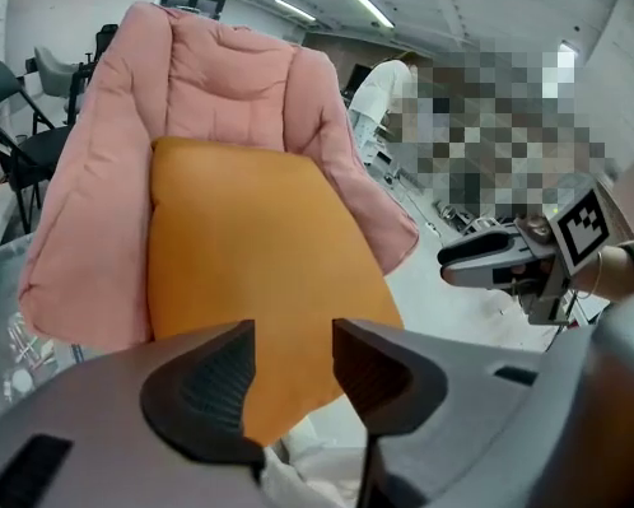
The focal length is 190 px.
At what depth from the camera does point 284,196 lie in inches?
11.28

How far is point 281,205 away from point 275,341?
18.5 cm

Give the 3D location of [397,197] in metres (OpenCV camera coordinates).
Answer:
(1.109, -0.736, 2.456)

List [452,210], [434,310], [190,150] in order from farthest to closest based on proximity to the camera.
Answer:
[452,210]
[434,310]
[190,150]

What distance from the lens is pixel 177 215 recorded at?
18.9cm

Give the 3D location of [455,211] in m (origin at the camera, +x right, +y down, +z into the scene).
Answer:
(2.311, -0.633, 2.827)

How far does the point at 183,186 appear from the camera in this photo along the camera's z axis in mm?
205

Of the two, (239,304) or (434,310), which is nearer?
(239,304)

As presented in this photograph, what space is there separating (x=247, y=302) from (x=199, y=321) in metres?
0.052

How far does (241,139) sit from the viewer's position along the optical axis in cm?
45.4

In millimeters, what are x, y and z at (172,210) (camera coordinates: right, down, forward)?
(-174, -49, 189)

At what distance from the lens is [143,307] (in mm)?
163

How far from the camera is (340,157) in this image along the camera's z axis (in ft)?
1.506

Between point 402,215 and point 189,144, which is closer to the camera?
point 189,144

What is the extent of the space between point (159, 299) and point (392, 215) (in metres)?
0.418

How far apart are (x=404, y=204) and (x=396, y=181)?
31.10 inches

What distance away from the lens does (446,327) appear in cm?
125.8

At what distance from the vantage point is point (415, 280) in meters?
1.461

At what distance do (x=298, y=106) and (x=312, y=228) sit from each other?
0.448 metres

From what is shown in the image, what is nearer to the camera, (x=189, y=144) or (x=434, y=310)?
(x=189, y=144)

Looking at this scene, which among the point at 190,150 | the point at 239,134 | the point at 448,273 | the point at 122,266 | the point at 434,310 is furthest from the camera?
the point at 434,310

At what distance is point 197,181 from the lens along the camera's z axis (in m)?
0.218

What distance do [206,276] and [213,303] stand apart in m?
0.029
